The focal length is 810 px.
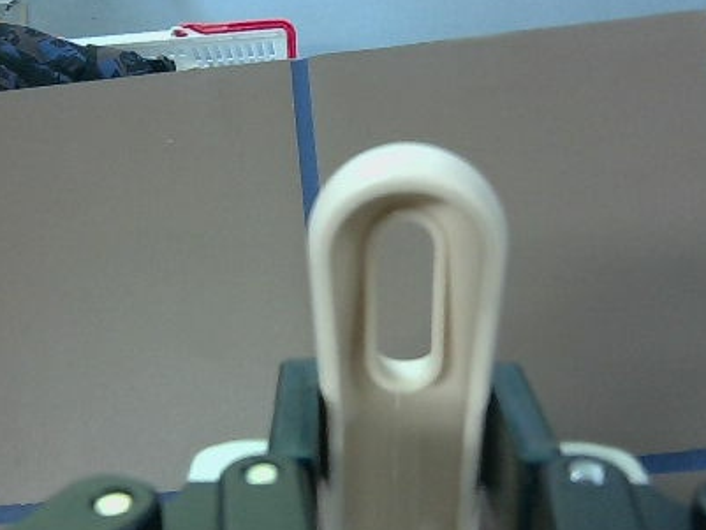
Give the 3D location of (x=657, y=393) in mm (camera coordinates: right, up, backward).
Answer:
(152, -64, -412)

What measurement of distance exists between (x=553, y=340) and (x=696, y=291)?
0.077 metres

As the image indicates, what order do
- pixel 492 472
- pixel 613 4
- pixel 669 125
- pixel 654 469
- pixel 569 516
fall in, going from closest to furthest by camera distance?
pixel 569 516
pixel 492 472
pixel 654 469
pixel 669 125
pixel 613 4

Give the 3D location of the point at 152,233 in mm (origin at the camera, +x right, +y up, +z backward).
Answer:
(-111, 18, -446)

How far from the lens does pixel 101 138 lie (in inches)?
18.08

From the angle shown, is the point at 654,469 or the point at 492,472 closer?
the point at 492,472

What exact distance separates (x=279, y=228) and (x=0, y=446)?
18.6 centimetres

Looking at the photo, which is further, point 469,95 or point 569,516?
point 469,95

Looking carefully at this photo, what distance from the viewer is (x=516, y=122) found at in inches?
17.52

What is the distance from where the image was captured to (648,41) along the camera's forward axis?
1.464ft

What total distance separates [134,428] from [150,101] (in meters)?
0.183

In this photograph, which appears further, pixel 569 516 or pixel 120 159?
pixel 120 159

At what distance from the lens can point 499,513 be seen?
0.136m

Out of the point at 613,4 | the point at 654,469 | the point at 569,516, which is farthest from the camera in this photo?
the point at 613,4

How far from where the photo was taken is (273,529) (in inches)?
3.79

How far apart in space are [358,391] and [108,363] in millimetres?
319

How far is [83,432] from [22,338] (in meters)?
0.062

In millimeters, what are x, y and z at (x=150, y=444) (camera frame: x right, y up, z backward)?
(-105, -93, -424)

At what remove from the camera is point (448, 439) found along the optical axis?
0.146 m

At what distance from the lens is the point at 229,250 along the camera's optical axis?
1.449 feet

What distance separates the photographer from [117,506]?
102mm

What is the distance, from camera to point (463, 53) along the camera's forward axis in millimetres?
455

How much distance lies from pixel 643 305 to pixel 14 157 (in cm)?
35.4
